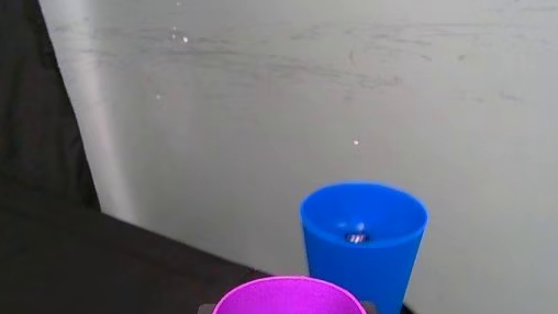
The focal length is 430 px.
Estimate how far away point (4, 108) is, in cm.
79.2
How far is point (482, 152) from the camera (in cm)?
56.0
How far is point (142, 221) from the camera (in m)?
1.039
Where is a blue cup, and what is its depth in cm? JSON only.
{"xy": [364, 227], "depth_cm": 24.7}
